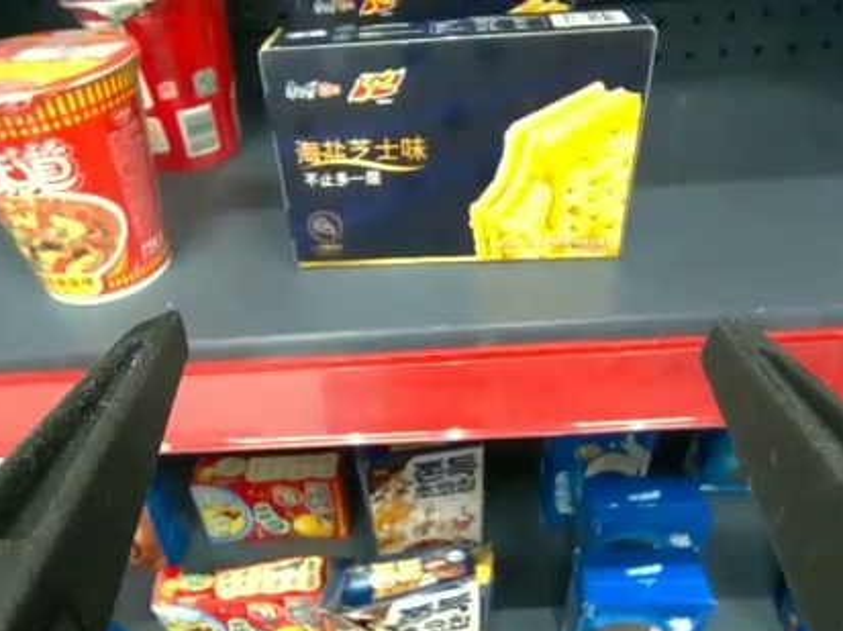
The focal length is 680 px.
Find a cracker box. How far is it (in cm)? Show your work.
Location: (458, 139)
Opposite edges: (272, 134), (641, 134)
Span in the image = 641 - 272 = 369 px
Actual span ~ 15.7 cm
Depth = focal length * actual span / span in the image = 680 * 15.7 / 369 = 28.9 cm
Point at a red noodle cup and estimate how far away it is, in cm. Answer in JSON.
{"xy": [45, 174], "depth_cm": 27.6}
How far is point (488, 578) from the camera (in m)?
0.487
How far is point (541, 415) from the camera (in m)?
0.296
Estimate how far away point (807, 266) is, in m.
0.314
